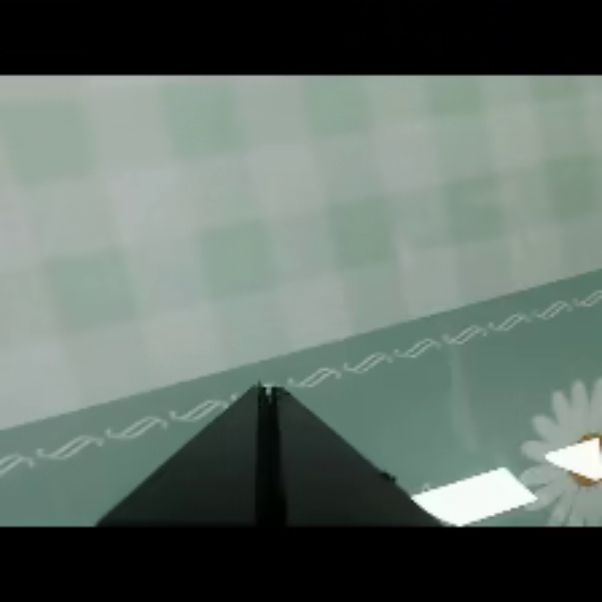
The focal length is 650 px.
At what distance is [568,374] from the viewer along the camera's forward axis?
0.449 metres

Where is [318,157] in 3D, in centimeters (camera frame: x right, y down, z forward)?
(2.2, -9.0, 37.6)

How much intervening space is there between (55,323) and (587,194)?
36.1 cm

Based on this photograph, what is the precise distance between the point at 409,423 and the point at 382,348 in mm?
52

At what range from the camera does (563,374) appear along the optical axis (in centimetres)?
44.8

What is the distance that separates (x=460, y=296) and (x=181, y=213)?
0.188 metres

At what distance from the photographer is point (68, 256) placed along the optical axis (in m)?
0.330

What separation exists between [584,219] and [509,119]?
0.090 m

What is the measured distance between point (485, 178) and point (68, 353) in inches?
10.98

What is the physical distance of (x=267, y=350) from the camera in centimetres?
37.2

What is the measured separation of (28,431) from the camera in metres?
0.330

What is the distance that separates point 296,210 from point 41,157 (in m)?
0.140

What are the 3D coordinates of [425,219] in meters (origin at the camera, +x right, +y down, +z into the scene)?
(0.091, -0.058, 0.405)

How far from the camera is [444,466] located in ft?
1.373

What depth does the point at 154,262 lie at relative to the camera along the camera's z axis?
347mm

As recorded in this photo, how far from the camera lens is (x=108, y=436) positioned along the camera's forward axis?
344 mm

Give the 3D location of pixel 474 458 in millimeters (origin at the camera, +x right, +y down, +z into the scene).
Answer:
(128, 97, 426)

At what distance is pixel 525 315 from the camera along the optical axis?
0.435 m
